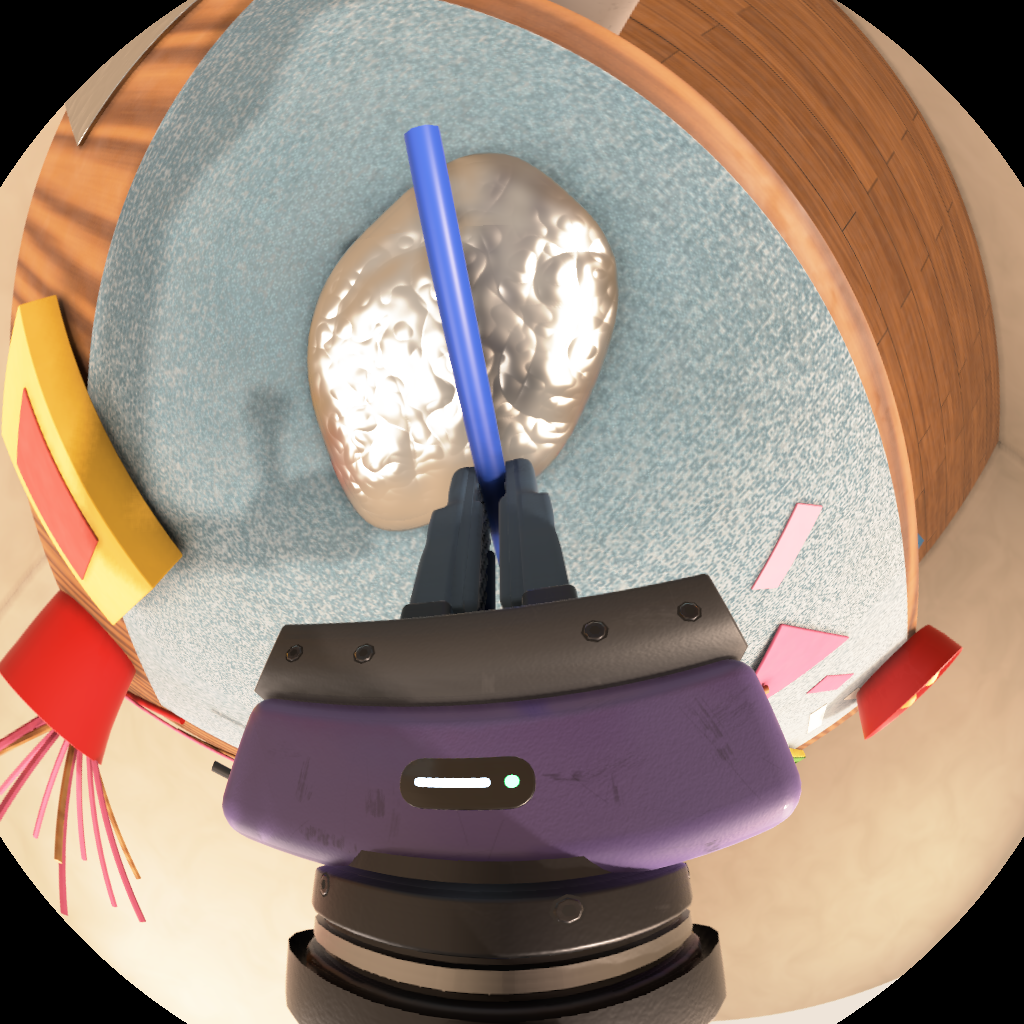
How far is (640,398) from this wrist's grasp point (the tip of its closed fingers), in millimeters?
112

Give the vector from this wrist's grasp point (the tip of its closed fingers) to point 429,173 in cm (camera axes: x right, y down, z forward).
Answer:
(-1.9, -9.4, -7.9)

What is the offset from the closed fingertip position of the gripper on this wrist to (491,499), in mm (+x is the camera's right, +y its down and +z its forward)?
(-2, 4, -12)

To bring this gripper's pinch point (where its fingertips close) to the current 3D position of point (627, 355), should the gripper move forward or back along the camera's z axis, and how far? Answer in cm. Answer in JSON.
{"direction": "forward", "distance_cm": 3.3}

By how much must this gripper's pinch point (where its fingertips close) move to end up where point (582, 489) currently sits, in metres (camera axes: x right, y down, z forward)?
(0.052, -0.006, 0.081)

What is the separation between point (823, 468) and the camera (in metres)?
0.23

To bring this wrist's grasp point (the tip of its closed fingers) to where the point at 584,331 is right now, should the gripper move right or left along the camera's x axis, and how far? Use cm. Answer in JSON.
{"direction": "right", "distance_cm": 4.0}

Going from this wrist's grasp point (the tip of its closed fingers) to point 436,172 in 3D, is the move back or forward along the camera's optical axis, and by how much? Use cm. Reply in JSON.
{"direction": "back", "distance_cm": 7.8}

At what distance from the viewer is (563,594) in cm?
7.9

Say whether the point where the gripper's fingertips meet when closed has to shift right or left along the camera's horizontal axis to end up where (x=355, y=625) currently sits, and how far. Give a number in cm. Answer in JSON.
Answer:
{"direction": "left", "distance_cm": 2.6}

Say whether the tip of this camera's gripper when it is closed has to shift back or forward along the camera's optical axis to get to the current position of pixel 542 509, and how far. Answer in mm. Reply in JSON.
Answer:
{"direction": "back", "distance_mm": 43}

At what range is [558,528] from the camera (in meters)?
0.25

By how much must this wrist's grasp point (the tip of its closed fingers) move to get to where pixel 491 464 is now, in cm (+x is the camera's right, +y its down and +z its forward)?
(-0.1, -0.9, -2.1)

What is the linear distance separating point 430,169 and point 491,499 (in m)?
0.12

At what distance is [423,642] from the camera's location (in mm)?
63

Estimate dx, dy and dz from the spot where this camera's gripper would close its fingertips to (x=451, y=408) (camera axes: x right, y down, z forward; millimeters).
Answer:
(-24, -43, 22)

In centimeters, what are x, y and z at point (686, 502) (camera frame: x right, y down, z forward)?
(12.5, -0.7, 24.2)

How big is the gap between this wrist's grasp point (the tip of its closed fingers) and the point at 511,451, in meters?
0.05
